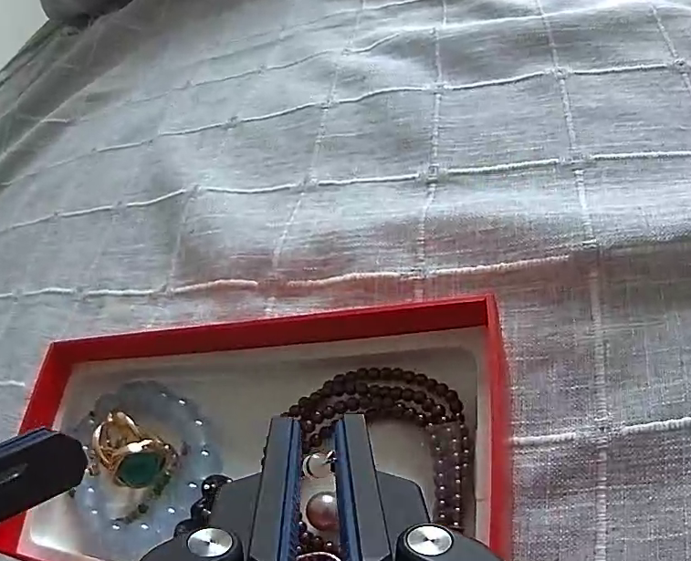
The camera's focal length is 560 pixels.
Depth-wise, the point at [538, 269] exceeds the point at [229, 456] by 0.037 m.
The camera is separated from the point at [559, 453] by 0.175 m.
Measured from the camera, the farther of the point at [87, 312] and the point at [140, 515] is the point at [87, 312].
